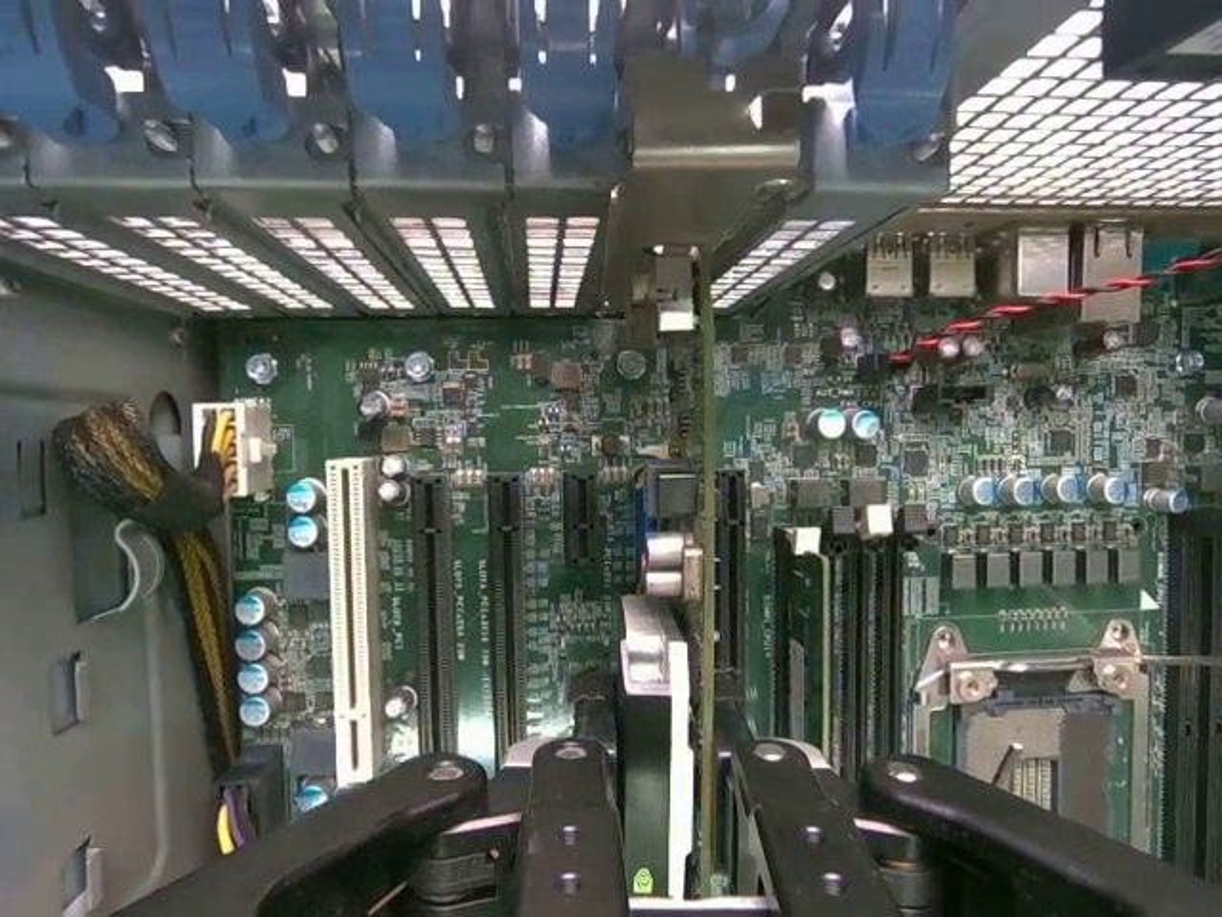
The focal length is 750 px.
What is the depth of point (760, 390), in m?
0.215
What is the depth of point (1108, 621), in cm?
22.7
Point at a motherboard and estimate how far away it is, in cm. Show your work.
Pixel: (944, 535)
Opposite edges: (232, 516), (1166, 562)
Size in pixels = √((1166 - 232)² + (562 - 516)²) = 935 px
Physical size ≈ 27.5 cm
Depth = focal length × physical size / size in pixels = 750 × 27.5 / 935 = 22.1 cm
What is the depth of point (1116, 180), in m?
0.164
